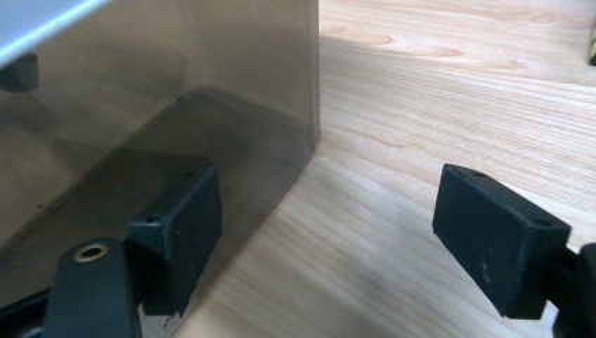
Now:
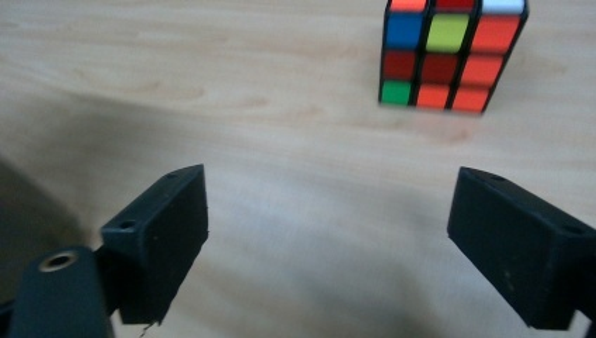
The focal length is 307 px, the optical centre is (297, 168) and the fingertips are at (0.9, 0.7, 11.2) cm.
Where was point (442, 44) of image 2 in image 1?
out of view
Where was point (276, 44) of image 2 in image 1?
[458, 5]
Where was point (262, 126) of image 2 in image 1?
[461, 73]
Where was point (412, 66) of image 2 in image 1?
out of view
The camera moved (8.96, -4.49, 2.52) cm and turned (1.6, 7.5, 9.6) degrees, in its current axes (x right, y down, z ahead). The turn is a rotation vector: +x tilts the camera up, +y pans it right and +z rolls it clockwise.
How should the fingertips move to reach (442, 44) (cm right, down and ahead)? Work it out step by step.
Same point in image 1: out of view, so can't triangulate
Depth by eye ~ 13.9 cm
Right of the camera = (x - centre x) * depth / focal length = (442 - 297) * 13.9 / 307 = 6.6 cm
Down from the camera = (y - centre y) * depth / focal length = (44 - 168) * 13.9 / 307 = -5.6 cm
Offset = (right, down, depth) - fingertips = (6.6, -5.6, 13.9) - (0.9, 0.7, 11.2) = (5.7, -6.3, 2.7) cm
Is that point where the fingertips would close? no
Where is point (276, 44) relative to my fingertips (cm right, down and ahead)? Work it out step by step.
Same point in image 1: (458, 5)
Lens distortion: small
With the camera's turn undone = (458, 5) rotated by (-1.6, -7.5, -9.6) degrees = (382, 4)
Disparity in x = 382 - 276 = 106 px
Pixels from centre = 382 - 297 = 85 px
Depth = (focal length * move right - pixels from centre * move ahead) / disparity = (307 * 8.96 - 85 * 2.52) / 106 = (2750.72 - 214.2) / 106 = 2536.52 / 106 = 23.9 cm
Right of the camera = (x - centre x) * depth / focal length = (276 - 297) * 23.9 / 307 = -1.6 cm
Down from the camera = (y - centre y) * depth / focal length = (44 - 168) * 23.9 / 307 = -9.7 cm
Offset = (right, down, depth) - fingertips = (-1.6, -9.7, 23.9) - (0.9, 0.7, 11.2) = (-2.5, -10.4, 12.7) cm
Is that point where the fingertips would close? no
